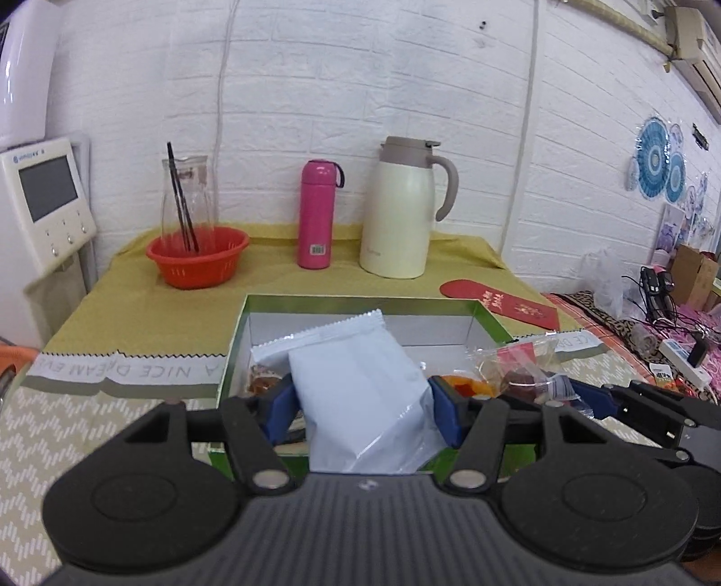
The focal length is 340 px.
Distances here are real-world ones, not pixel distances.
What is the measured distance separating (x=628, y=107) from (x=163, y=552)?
1265 mm

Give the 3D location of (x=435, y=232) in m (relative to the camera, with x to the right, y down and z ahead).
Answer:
(0.143, -0.152, 0.740)

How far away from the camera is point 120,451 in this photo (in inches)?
2.19

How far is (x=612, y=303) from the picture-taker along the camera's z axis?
0.763 metres

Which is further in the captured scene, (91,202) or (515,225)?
(515,225)

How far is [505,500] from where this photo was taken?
2.00 inches

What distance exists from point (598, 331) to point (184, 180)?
36.10 inches

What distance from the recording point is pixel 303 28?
1.535 feet

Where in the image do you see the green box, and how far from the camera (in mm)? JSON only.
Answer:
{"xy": [491, 317], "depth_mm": 374}

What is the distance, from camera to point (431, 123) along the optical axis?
0.622 m

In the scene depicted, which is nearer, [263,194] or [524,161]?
[263,194]

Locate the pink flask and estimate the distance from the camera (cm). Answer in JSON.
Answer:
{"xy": [316, 213], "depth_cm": 57.8}

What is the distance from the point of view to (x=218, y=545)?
1.55 inches

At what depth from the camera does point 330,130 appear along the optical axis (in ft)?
1.912

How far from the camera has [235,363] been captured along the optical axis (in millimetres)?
274

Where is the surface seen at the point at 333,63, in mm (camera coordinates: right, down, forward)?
(-73, -446, 518)

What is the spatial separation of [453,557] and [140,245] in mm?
719

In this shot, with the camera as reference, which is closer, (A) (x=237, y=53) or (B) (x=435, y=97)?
(A) (x=237, y=53)

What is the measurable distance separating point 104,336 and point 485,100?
0.828 metres
